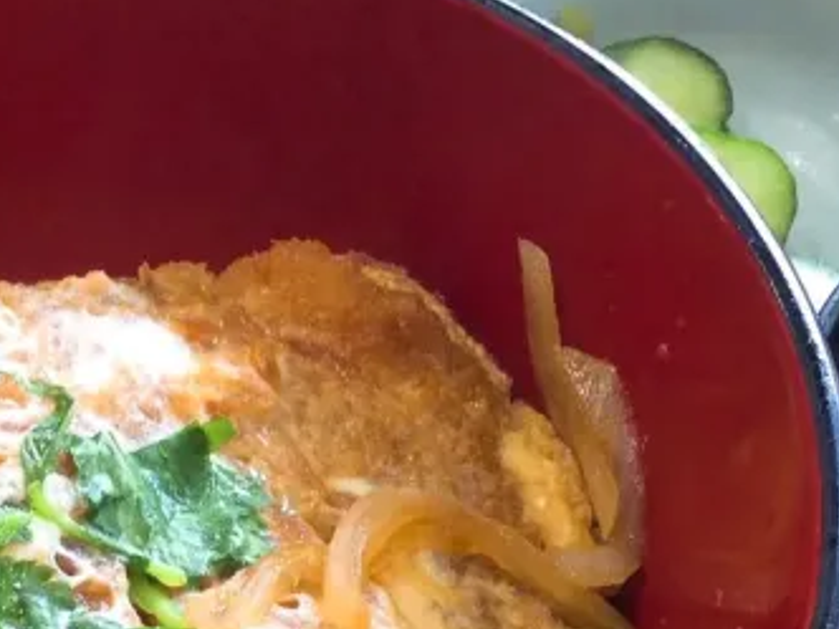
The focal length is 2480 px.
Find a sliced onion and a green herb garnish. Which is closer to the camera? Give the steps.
Sliced onion: pixel (587, 430), depth: about 27.3 cm
Green herb garnish: pixel (155, 549), depth: about 24.6 cm
Compare the depths: 24.6 < 27.3
Closer: green herb garnish
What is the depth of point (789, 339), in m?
0.237
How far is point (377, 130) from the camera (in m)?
0.284
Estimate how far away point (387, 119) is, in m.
0.282
